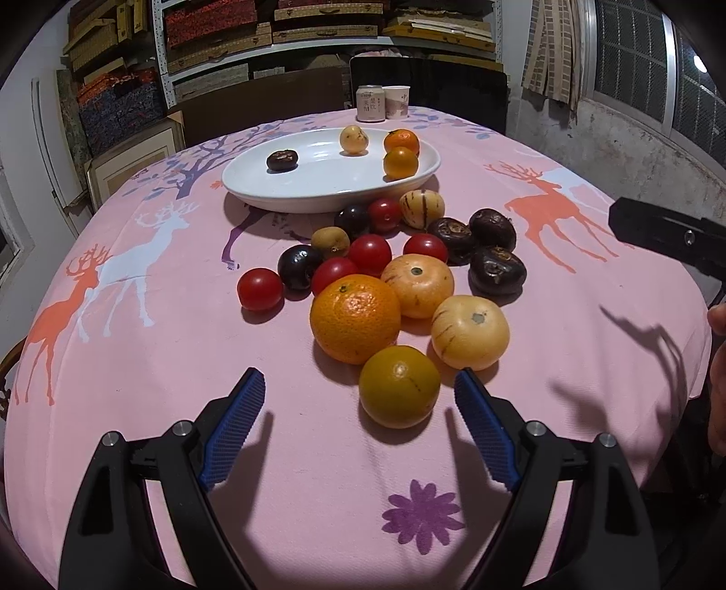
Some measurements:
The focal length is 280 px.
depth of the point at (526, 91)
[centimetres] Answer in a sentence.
The range from the camera to the point at (526, 91) is 111 cm.
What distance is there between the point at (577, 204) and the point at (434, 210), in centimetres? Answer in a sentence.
Measured point to point, the point at (577, 204) and the point at (434, 210) are 25 cm apart.
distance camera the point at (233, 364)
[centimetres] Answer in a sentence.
The point at (233, 364) has a depth from the camera of 15 cm.
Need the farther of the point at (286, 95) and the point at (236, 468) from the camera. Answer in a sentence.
Of the point at (286, 95) and the point at (236, 468), the one sitting further away is the point at (286, 95).
